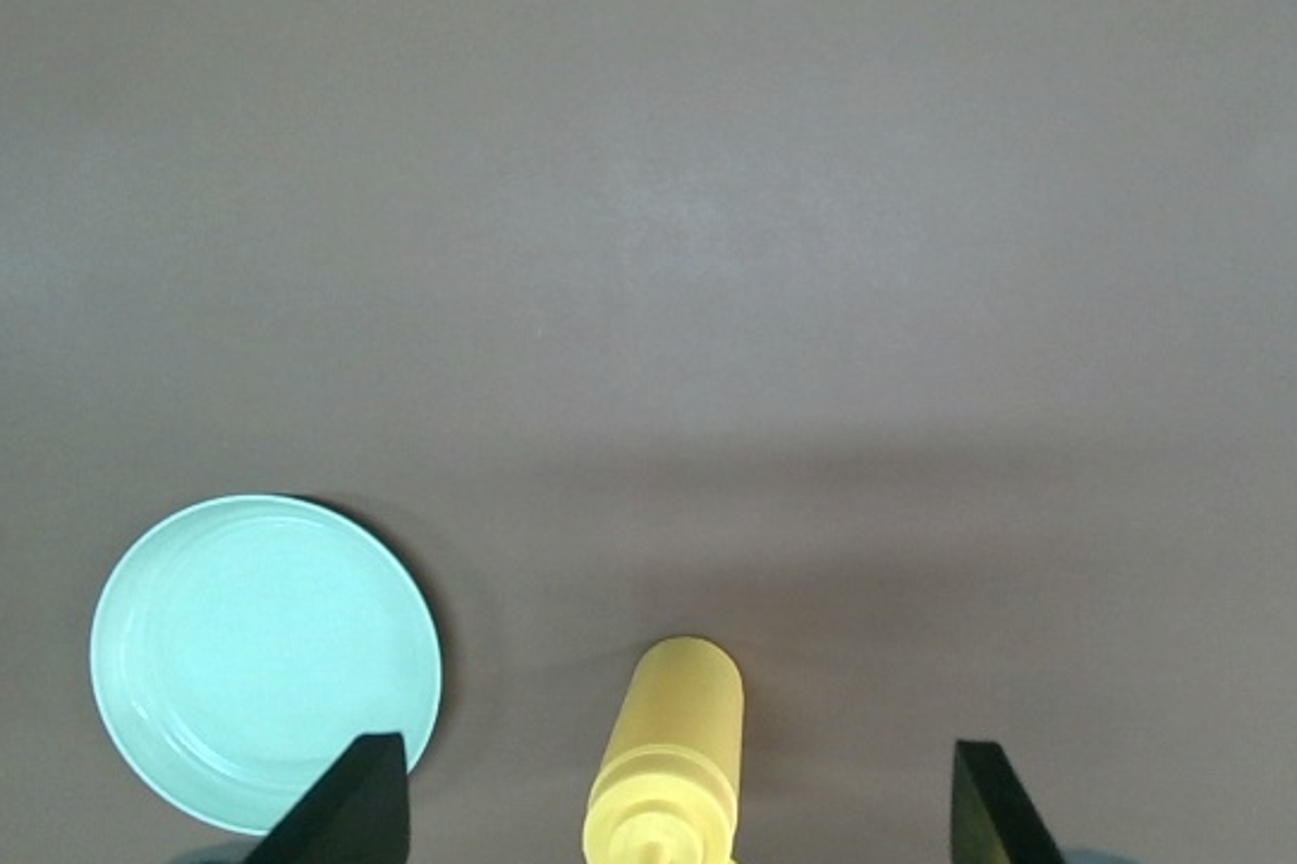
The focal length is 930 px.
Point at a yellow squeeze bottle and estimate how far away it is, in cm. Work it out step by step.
Position in the image: (661, 819)
Edge pixels: (600, 769), (739, 779)
Apparent size = √((739 − 600)² + (779 − 769)²) = 139 px
Physical size ≈ 6.0 cm
Distance from the camera = focal length × physical size / apparent size = 930 × 6.0 / 139 = 40.1 cm
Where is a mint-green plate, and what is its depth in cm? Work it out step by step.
Position in the image: (262, 635)
Edge pixels: (106, 722), (418, 586)
Apparent size = √((418 − 106)² + (722 − 586)²) = 340 px
Physical size ≈ 19.8 cm
Distance from the camera = focal length × physical size / apparent size = 930 × 19.8 / 340 = 54.2 cm
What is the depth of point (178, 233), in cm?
51.6
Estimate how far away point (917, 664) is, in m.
0.534
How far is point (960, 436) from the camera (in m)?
0.520
